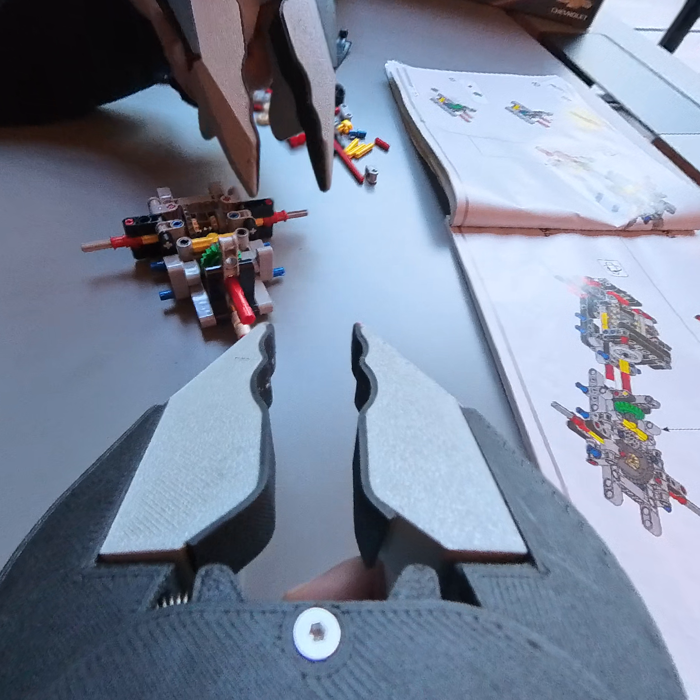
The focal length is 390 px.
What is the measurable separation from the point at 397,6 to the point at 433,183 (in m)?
0.406

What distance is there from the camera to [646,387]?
0.225 metres

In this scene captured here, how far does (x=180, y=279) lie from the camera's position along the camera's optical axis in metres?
0.200

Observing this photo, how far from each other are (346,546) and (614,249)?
27.3 cm

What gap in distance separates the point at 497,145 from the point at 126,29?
11.37 inches

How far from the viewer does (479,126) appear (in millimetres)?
365

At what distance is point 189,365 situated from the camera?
0.192 m

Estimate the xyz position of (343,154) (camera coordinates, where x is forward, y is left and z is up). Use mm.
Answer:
(317, 8, 155)

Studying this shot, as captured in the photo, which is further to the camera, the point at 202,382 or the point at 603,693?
the point at 202,382

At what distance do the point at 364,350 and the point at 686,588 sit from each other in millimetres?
168

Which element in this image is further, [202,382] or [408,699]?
[202,382]

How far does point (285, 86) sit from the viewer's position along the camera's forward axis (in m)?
0.241

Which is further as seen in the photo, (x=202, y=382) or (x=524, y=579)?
(x=202, y=382)

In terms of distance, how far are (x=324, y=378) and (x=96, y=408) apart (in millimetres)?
110

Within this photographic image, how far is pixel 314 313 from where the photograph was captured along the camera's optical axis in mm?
225

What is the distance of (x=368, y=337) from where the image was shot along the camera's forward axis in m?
0.126

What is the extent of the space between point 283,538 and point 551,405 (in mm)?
148

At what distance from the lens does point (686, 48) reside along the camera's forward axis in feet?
7.709

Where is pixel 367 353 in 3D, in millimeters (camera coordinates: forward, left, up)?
(117, -4, -1)

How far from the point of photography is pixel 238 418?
0.088 metres

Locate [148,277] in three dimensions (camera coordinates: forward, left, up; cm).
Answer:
(22.1, 12.0, 4.3)
